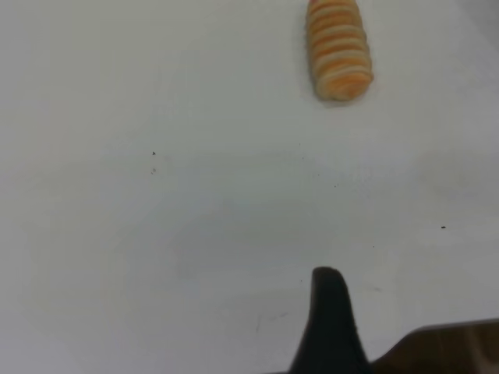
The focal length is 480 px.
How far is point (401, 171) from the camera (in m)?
0.483
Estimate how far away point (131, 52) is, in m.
0.569
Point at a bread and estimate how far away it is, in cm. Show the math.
Pixel: (338, 50)
Endpoints: (308, 53), (366, 44)
Span in pixels = √((366 − 308)² + (53 − 44)²) = 59 px
True span ≈ 6.2 cm
Depth = focal length × true span ÷ span in pixels = 480 × 6.2 ÷ 59 = 50.4 cm
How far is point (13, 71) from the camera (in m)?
0.563
